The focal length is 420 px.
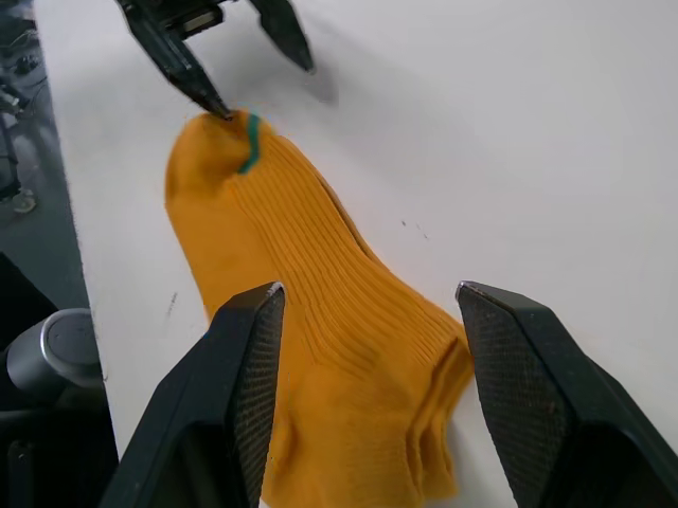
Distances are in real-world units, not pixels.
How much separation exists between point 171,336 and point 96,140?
19.5cm

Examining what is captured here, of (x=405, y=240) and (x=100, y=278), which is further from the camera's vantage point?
(x=100, y=278)

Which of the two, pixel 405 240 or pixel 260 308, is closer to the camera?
pixel 260 308

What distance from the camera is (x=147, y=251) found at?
0.237 m

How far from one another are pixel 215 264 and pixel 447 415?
127 mm

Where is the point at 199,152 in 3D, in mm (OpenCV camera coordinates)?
(-78, -57, 232)

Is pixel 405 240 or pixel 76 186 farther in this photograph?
pixel 76 186

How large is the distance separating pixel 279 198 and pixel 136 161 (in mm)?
134

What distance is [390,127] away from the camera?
9.13 inches

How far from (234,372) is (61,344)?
14.63 inches

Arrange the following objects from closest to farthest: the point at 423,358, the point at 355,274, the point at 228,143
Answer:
the point at 423,358 < the point at 355,274 < the point at 228,143

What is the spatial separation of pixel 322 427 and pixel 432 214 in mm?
106

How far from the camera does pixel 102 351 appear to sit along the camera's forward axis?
0.209 m

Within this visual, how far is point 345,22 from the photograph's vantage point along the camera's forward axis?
294 mm

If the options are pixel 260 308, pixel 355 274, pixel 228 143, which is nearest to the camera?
pixel 260 308

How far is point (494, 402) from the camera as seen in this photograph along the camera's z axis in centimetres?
8.3

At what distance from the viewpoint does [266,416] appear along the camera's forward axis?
79 mm

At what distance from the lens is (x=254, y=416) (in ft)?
0.234

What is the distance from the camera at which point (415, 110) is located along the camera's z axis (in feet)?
0.764

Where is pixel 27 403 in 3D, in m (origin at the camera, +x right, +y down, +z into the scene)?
(-0.253, 0.122, 0.333)

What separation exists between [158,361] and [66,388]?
215mm

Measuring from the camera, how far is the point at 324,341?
6.48 inches

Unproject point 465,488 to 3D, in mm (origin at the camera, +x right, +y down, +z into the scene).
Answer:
(41, 75, 132)
